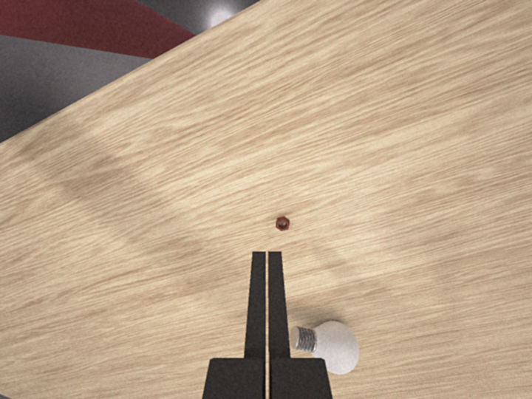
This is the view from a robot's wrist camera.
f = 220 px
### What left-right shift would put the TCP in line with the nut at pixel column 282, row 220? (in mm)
16 mm right

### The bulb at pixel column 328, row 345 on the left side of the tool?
No

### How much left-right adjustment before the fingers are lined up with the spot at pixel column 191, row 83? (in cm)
5.6 cm left

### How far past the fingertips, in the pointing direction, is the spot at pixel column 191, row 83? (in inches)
3.2 in

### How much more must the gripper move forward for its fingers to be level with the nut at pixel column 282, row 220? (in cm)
7.5 cm

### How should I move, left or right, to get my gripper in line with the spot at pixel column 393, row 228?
Right

